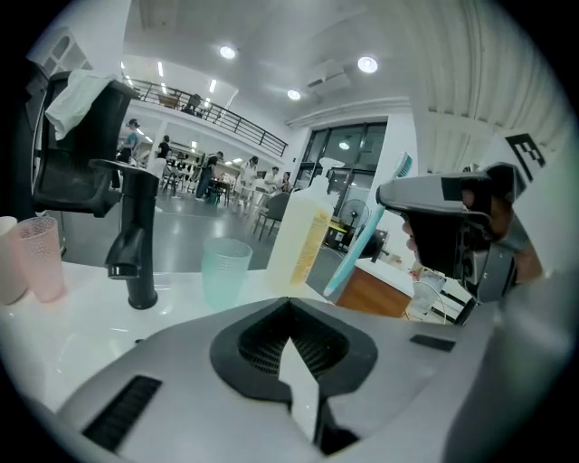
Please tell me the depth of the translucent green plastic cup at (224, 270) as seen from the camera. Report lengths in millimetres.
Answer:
178
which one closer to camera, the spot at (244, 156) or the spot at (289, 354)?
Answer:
spot at (289, 354)
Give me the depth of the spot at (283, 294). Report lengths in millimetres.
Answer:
277
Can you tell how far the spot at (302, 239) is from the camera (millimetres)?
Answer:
257
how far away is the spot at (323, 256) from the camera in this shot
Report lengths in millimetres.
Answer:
2687
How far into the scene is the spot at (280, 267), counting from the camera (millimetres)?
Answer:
282
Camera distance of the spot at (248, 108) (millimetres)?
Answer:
4400
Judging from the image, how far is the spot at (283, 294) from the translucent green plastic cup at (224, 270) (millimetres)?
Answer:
150
